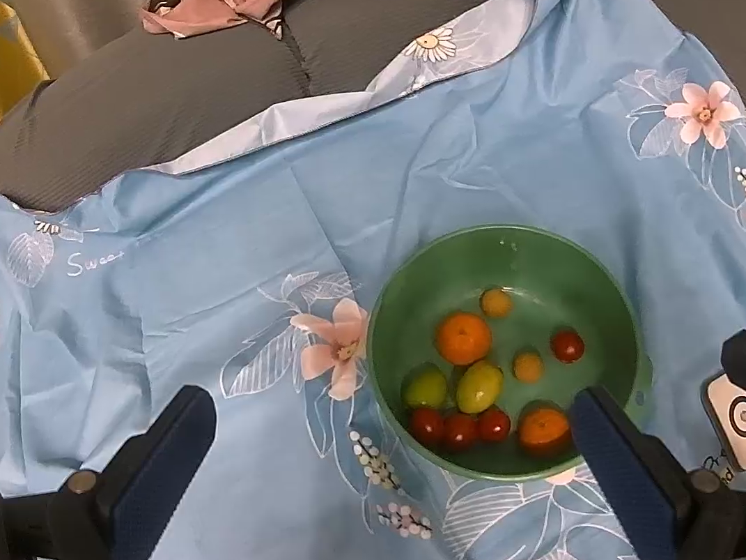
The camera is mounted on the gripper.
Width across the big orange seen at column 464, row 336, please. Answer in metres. 0.046 metres
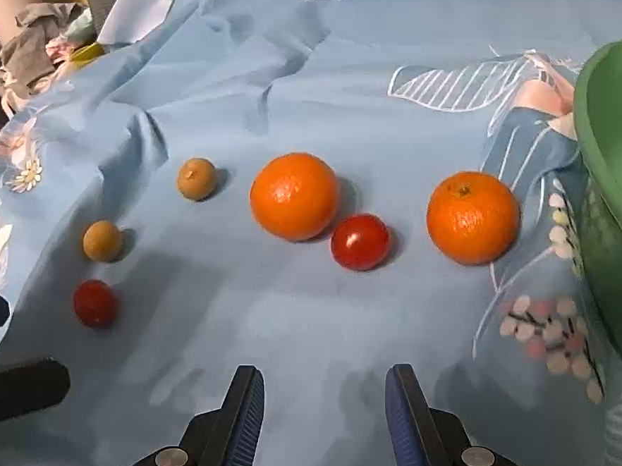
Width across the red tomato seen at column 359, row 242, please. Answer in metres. 0.027 metres
